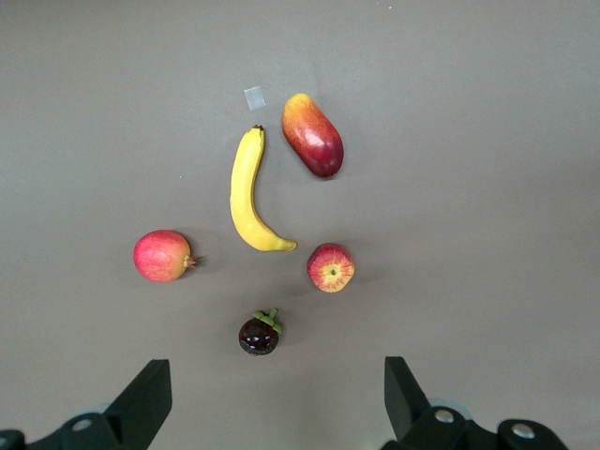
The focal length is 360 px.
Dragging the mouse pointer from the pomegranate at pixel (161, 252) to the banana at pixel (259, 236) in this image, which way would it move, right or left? right
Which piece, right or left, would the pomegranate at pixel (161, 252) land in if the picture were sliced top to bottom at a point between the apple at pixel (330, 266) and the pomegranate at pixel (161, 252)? left
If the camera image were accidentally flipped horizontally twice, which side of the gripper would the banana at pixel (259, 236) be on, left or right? left
